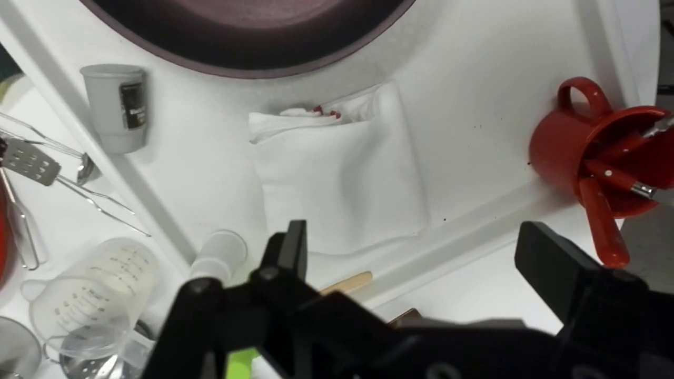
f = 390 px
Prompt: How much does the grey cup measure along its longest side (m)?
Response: 0.074 meters end to end.

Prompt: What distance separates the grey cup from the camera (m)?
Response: 0.316 meters, roughly.

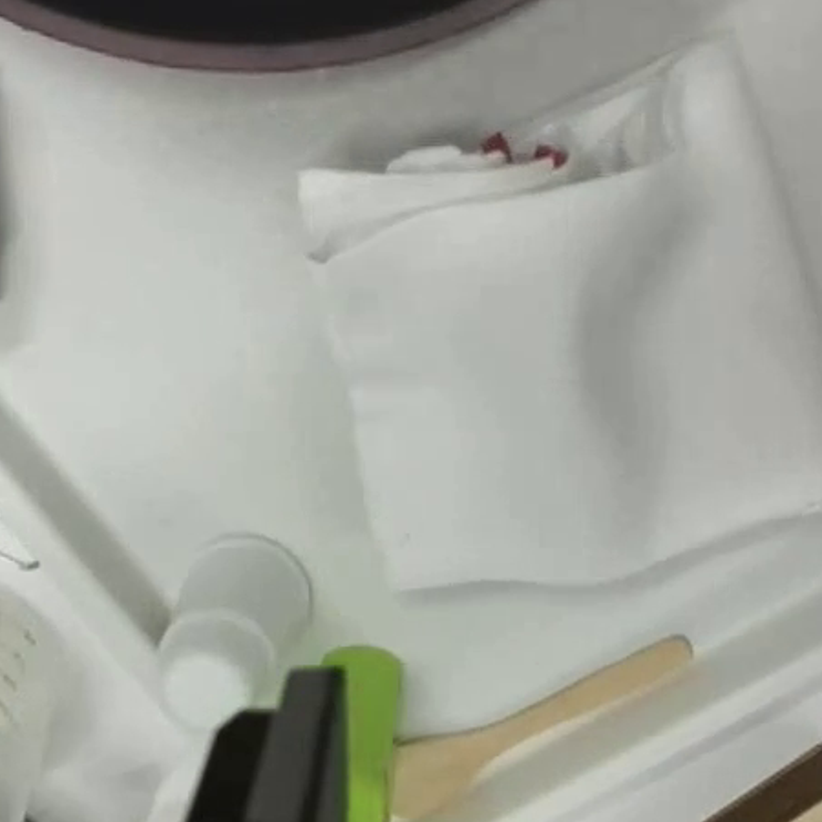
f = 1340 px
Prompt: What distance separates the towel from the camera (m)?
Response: 0.386 meters, roughly.

